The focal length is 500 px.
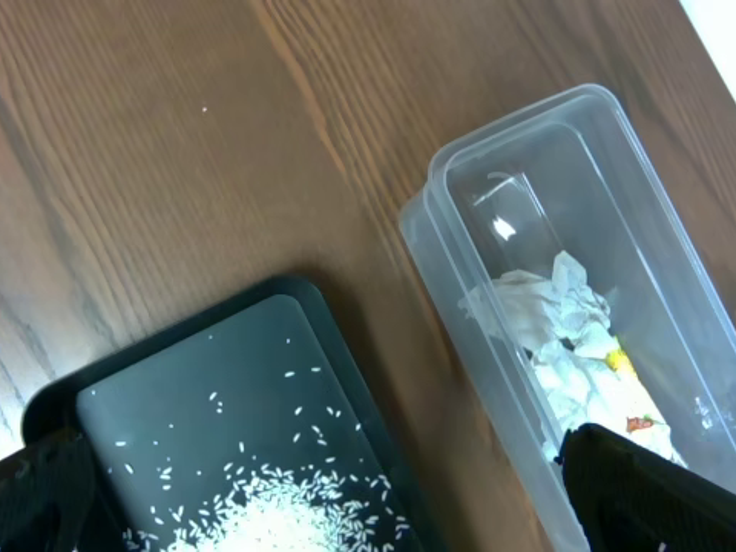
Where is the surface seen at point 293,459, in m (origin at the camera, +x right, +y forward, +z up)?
(-0.050, 0.330, -0.123)

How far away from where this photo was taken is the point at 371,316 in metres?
0.360

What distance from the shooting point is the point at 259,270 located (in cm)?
34.2

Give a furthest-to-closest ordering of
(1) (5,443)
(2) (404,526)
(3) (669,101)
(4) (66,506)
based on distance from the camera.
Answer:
1. (3) (669,101)
2. (2) (404,526)
3. (1) (5,443)
4. (4) (66,506)

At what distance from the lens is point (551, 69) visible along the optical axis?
424 mm

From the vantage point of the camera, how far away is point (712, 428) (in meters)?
0.352

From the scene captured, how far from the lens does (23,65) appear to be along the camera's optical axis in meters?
0.317

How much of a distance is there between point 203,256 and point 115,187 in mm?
75

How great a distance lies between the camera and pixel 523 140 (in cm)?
30.9

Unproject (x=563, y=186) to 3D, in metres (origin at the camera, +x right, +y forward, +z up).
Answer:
(0.137, 0.364, 0.063)

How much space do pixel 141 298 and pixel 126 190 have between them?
0.243 feet

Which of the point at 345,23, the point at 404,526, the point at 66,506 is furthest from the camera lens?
the point at 345,23

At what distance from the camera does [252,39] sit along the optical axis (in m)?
0.361

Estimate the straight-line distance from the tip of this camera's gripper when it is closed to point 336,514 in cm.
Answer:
27.1

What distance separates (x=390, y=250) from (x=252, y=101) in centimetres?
14.8

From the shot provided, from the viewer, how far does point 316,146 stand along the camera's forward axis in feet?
1.194

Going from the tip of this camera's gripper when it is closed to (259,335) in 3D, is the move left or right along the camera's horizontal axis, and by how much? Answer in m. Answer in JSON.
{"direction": "left", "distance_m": 0.064}

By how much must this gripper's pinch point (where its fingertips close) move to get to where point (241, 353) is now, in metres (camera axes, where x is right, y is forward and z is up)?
(-0.076, 0.234, -0.018)

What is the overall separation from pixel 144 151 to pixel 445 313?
24.1 cm

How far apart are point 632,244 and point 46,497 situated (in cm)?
35.2

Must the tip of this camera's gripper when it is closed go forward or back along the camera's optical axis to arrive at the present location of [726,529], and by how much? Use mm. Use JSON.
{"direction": "back", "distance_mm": 32}

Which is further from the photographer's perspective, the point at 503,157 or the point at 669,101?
the point at 669,101

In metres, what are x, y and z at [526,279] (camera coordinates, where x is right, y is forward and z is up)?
(0.111, 0.363, -0.003)

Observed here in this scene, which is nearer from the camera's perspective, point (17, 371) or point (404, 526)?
point (17, 371)

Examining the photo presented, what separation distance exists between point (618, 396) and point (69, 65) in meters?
0.451

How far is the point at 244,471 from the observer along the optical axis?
321mm
